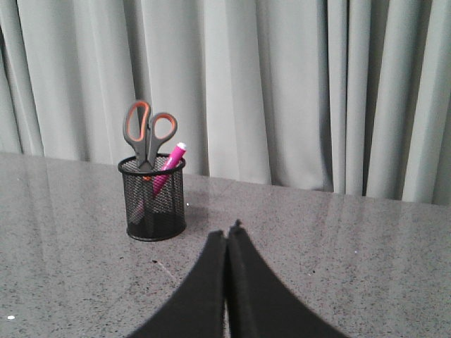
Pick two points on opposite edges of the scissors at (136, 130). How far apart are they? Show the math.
Real span: about 6.2 cm
Opposite edges: (123, 122), (160, 145)
Span in pixels = sqrt((160 - 123)^2 + (145 - 122)^2) = 44 px
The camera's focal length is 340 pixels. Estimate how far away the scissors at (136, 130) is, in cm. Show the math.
Distance = focal length * real span / span in pixels = 340 * 6.2 / 44 = 47.9 cm
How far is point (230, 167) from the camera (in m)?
0.687
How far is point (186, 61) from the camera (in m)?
0.675
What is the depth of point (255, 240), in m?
0.461
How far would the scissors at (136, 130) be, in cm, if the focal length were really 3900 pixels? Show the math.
Distance = focal length * real span / span in pixels = 3900 * 6.2 / 44 = 549.5 cm
